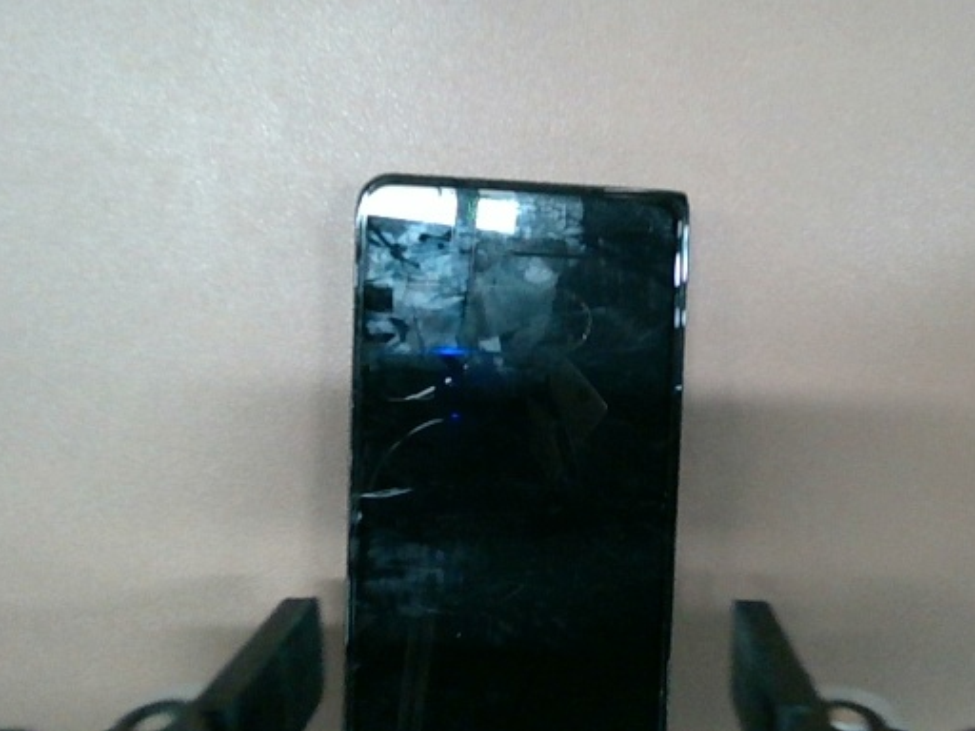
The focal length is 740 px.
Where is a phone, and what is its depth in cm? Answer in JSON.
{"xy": [522, 305], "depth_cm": 14.7}
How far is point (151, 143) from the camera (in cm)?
15.2
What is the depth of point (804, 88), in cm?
16.9
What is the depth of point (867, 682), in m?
0.182
